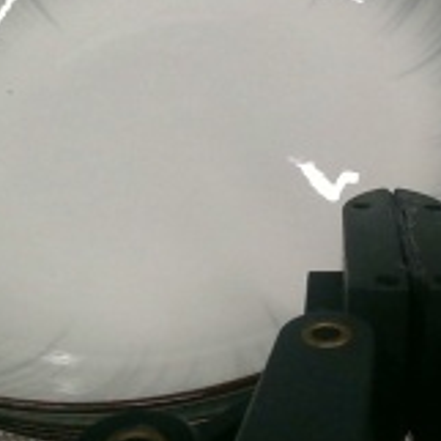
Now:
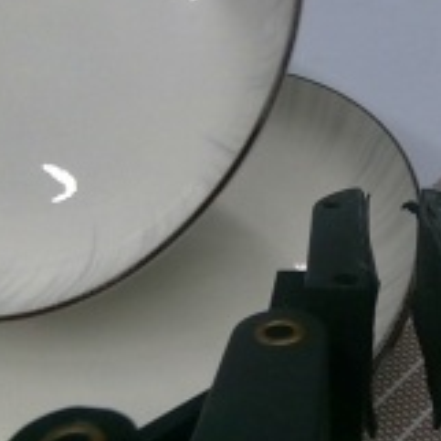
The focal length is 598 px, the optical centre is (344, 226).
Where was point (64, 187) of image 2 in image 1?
moved
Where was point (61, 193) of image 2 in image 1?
moved
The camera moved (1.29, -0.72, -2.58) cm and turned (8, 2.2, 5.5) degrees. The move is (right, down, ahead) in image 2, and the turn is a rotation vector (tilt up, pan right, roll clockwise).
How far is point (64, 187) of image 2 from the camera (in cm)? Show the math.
Match in image 1: it moved, so can't triangulate
Depth ≈ 18.1 cm
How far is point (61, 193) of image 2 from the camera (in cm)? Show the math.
Match in image 1: it moved, so can't triangulate
Depth ≈ 18.1 cm
